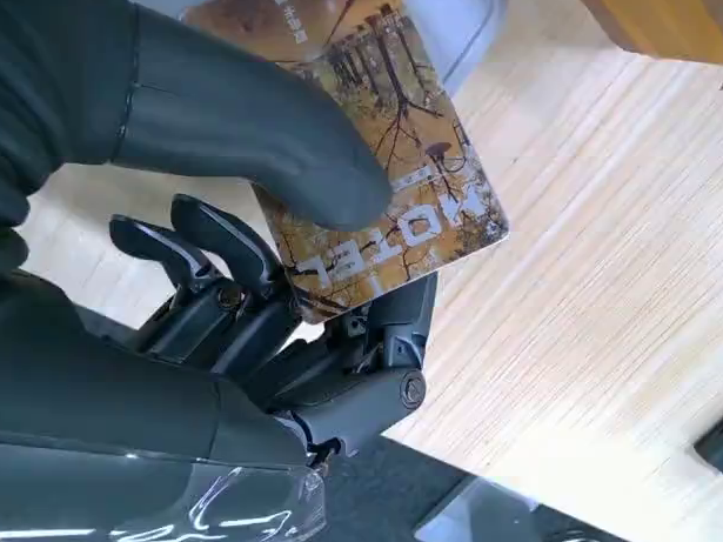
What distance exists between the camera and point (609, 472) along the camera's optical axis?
0.310 meters

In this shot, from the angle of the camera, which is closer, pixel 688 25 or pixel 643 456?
pixel 688 25

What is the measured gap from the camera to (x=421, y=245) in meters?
0.119

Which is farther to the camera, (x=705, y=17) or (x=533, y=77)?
(x=533, y=77)

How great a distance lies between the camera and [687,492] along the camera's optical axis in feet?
1.120

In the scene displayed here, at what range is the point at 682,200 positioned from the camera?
0.225 metres

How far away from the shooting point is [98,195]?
17.6 centimetres

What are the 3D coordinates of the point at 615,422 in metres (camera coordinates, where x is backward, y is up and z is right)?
(-0.288, -0.088, 0.147)

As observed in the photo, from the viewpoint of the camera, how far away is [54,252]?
179mm

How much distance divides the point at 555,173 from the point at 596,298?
72 millimetres

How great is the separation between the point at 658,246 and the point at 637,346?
5.9 centimetres

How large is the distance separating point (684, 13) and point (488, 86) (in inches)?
2.51

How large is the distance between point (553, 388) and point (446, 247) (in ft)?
0.583

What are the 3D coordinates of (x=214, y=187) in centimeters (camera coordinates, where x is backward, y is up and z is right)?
(-18.2, 3.0, -5.2)

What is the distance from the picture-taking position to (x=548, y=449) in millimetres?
284

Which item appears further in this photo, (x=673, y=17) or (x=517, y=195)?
(x=517, y=195)

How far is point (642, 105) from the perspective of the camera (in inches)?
7.86
